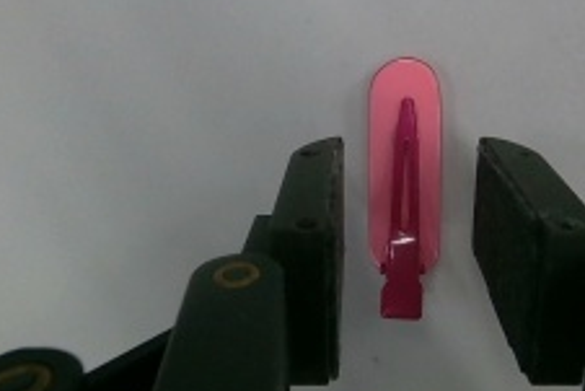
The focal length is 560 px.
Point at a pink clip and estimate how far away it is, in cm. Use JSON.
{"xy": [402, 141], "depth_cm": 11.6}
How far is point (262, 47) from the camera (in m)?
0.124
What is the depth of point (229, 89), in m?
0.125
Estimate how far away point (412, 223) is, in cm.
11.5
